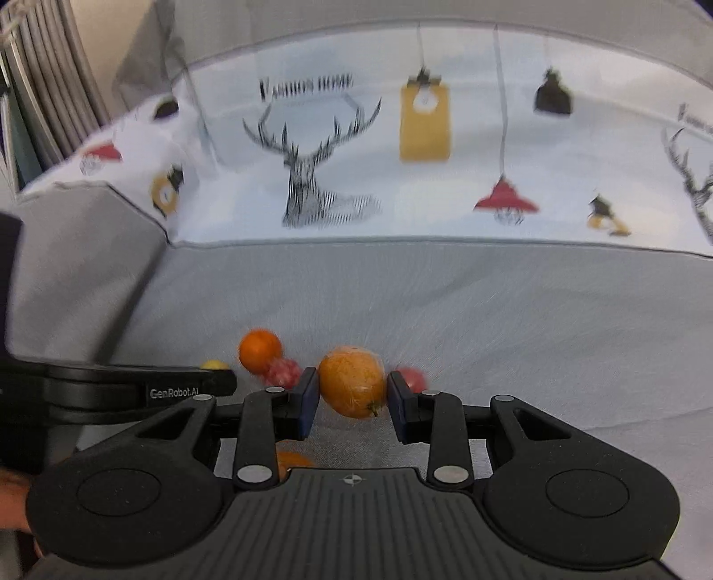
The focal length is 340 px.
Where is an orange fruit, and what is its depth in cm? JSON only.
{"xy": [261, 347], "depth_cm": 25.0}
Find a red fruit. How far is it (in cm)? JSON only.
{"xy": [283, 371], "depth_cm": 24.0}
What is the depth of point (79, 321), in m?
0.261
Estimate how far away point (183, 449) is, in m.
0.061
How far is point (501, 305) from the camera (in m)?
0.276
